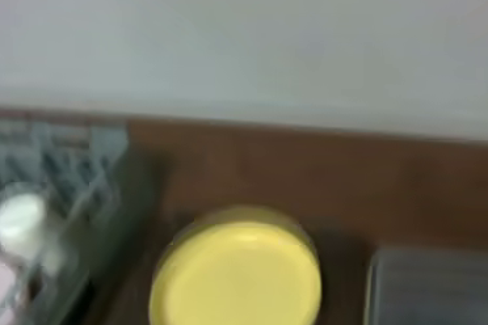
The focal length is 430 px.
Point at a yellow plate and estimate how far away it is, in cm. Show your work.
Location: (236, 292)
Edges: (151, 294), (320, 282)
Span in the image = sqrt((320 - 151)**2 + (294 - 282)**2) = 169 px
True span ~ 18.6 cm
Distance from the camera = focal length * true span / span in the image = 430 * 18.6 / 169 = 47.3 cm
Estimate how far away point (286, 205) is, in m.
0.551
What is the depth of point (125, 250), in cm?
52.7
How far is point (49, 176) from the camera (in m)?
0.615
